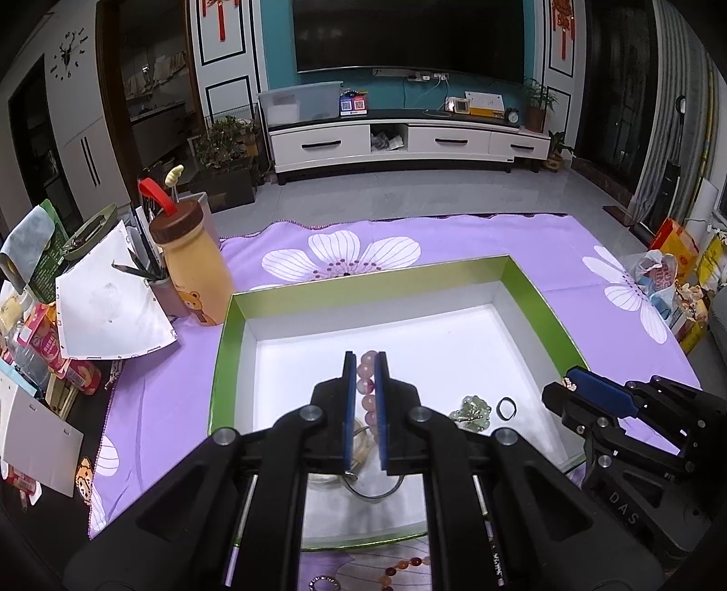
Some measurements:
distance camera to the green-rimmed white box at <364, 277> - 24 cm
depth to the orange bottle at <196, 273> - 26 cm
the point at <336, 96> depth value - 134 cm
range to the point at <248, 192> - 147 cm
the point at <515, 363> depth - 25 cm
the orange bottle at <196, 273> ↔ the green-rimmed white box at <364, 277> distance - 18 cm
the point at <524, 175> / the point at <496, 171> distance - 24 cm
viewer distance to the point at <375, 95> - 159 cm
